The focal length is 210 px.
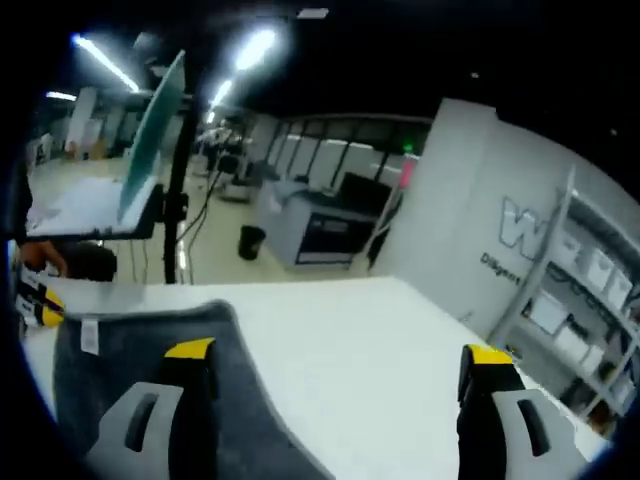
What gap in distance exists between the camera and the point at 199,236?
6.769 feet

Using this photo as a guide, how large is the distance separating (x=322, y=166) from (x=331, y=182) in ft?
1.650

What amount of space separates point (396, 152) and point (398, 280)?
294.1 centimetres

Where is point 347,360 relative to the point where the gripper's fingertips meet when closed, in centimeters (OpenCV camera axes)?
(1.4, 13.6, 20.6)

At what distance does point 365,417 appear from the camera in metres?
0.230

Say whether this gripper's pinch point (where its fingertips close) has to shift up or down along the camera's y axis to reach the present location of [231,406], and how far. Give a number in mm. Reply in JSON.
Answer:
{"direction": "down", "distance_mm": 132}

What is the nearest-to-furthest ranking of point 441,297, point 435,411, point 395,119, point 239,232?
point 435,411 → point 441,297 → point 239,232 → point 395,119

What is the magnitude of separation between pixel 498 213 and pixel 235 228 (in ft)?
10.438

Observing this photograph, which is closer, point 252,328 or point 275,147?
point 252,328

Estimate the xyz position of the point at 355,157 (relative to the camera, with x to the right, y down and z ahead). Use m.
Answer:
(0.416, -1.715, 3.634)

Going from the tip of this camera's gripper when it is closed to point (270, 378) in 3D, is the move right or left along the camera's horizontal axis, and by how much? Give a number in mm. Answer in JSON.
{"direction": "left", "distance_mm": 98}

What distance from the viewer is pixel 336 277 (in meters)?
2.306

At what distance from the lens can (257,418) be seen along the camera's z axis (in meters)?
0.181

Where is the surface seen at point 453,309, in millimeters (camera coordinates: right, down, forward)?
(1336, 655, 2018)

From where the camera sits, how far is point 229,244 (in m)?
2.180

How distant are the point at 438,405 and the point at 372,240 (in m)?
2.239

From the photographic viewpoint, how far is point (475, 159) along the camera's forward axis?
1.728 meters

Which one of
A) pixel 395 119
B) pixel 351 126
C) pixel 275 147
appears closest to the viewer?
pixel 395 119

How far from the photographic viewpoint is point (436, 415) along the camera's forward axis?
248mm

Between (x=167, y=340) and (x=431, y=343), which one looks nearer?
(x=167, y=340)

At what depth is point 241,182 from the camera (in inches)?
147.16

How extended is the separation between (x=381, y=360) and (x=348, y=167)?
381.2cm

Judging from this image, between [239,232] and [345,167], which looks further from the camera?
[345,167]

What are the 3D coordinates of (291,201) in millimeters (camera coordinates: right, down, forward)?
(-401, -475, 1993)

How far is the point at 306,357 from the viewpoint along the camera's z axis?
310mm

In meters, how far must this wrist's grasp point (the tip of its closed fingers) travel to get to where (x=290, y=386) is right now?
0.193

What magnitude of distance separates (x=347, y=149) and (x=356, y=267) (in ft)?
8.055
